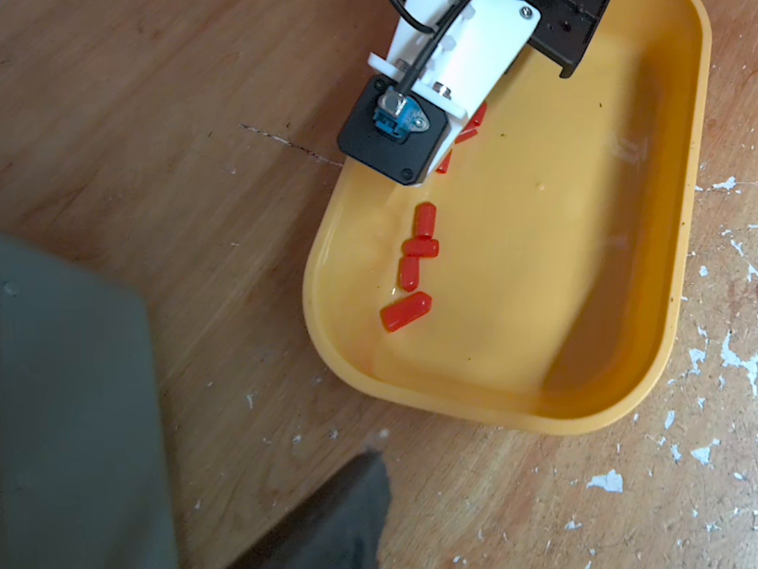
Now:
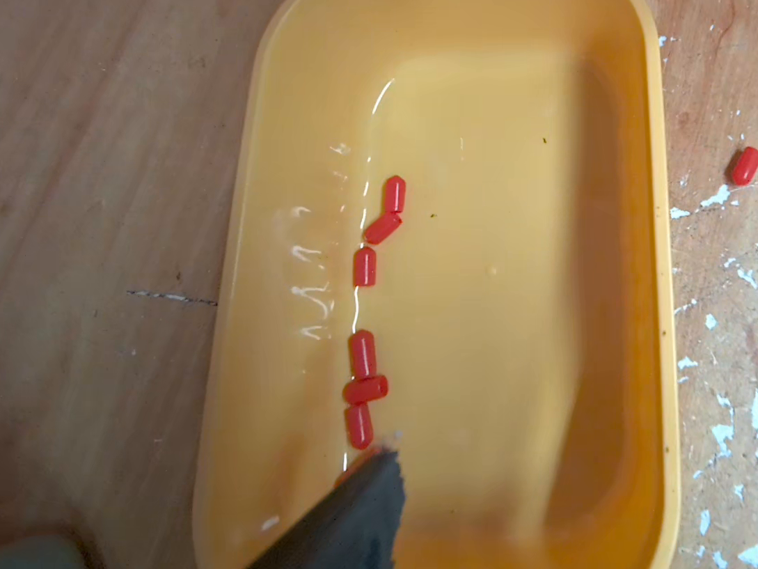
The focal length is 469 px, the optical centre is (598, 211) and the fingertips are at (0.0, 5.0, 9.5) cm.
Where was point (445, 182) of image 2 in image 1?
[517, 113]
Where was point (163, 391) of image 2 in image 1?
[250, 208]
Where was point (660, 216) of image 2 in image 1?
[689, 179]
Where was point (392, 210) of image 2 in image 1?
[471, 122]
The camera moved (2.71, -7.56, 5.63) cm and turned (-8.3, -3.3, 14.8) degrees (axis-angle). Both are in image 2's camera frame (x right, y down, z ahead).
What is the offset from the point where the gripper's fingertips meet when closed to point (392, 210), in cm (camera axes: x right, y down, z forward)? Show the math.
Match in image 1: (471, 122)
Lens distortion: small
Corrected for the turn = (471, 122) rotated by (8.3, 3.3, -14.8) degrees = (468, 85)
Parallax in y = 85 - 210 = -125 px
Pixels from centre = 85 - 211 = -126 px
Depth = (focal length * move down - pixels from centre * move ahead) / parallax = (469 * (-7.56) - (-126) * 5.63) / (-125) = (-3545.64 - (-709.38)) / (-125) = -2836.26 / (-125) = 22.7 cm
Right of the camera = (x - centre x) * depth / focal length = (392 - 598) * 22.7 / 469 = -10.0 cm
Down from the camera = (y - centre y) * depth / focal length = (210 - 211) * 22.7 / 469 = 0.0 cm
Offset = (right, down, depth) - fingertips = (-10.0, 0.0, 22.7) - (0.0, 5.0, 9.5) = (-10.0, -5.0, 13.2) cm
Would the fingertips close on that exact spot? no
